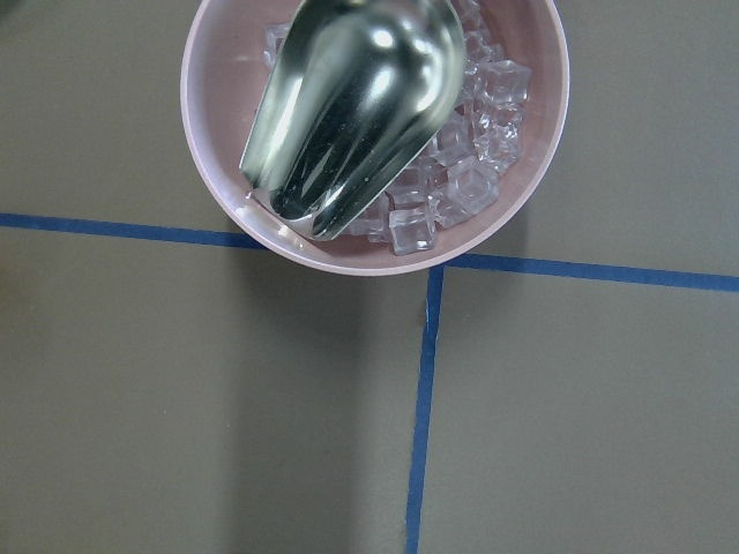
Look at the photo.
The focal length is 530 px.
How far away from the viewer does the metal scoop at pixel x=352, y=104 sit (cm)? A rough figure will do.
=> 29 cm.
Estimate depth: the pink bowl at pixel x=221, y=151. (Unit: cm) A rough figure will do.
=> 30 cm.
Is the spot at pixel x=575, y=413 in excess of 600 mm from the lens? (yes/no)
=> No.
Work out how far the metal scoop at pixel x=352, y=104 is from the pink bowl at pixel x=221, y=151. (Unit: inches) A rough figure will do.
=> 3 in.
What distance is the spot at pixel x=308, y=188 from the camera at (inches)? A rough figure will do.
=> 12 in.
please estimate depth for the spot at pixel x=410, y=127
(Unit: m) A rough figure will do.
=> 0.28 m.
